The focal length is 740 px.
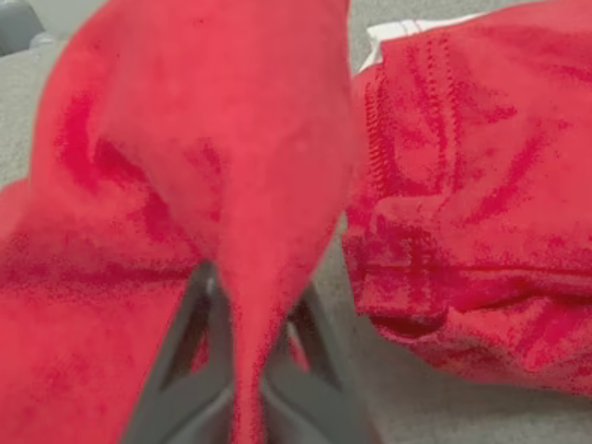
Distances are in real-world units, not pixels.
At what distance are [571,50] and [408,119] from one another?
51 millimetres

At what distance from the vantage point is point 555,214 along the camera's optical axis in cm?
18.7

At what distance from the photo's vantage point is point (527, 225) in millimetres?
187

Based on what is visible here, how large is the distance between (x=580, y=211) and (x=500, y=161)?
0.97 inches

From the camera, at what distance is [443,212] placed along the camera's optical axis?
0.20 m

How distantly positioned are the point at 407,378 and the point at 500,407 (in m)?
0.03

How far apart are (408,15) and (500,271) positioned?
0.18 metres

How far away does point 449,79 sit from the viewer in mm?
215

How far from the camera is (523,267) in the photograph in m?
0.18

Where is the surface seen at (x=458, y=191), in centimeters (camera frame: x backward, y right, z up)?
(-19.9, 4.2, 0.8)

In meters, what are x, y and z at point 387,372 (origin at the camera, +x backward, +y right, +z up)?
(-0.223, 0.027, -0.044)

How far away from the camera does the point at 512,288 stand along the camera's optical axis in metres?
0.18

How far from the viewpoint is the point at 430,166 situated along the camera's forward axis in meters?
0.21

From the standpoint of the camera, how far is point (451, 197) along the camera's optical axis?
0.646ft

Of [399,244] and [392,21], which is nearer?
[399,244]
